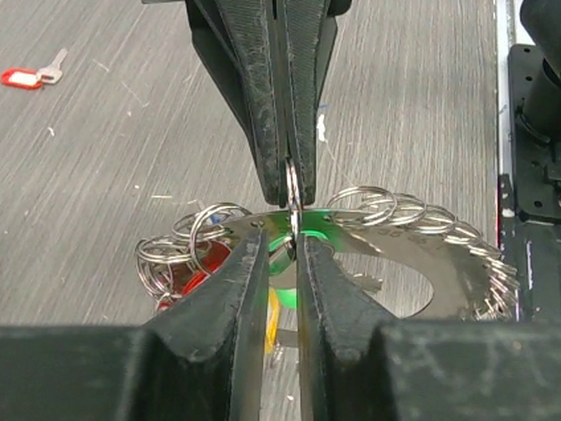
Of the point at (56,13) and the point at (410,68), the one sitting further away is the point at (56,13).
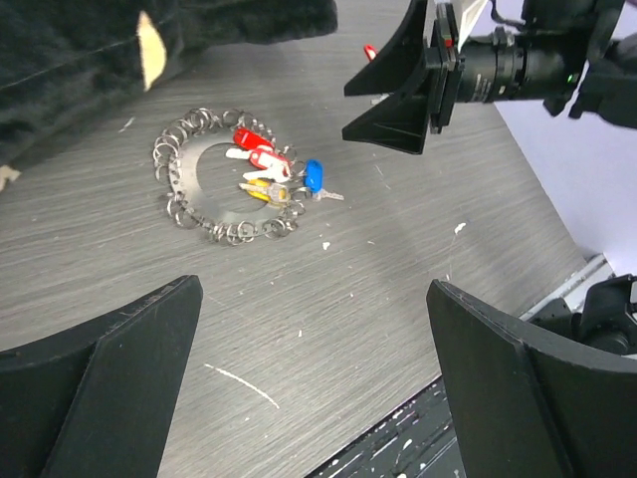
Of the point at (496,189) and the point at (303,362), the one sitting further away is the point at (496,189).
